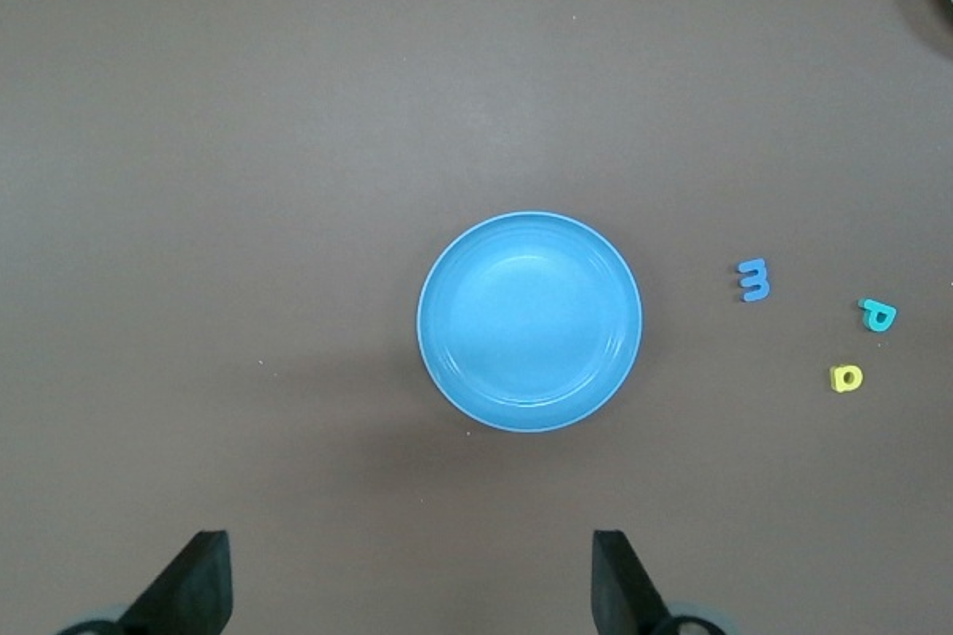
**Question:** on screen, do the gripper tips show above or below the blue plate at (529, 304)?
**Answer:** below

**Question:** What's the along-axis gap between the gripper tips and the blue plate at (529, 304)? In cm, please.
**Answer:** approximately 39.7cm

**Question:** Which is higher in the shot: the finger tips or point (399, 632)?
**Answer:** the finger tips

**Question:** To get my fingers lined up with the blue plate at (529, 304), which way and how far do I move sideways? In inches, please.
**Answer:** 3.2in to the right

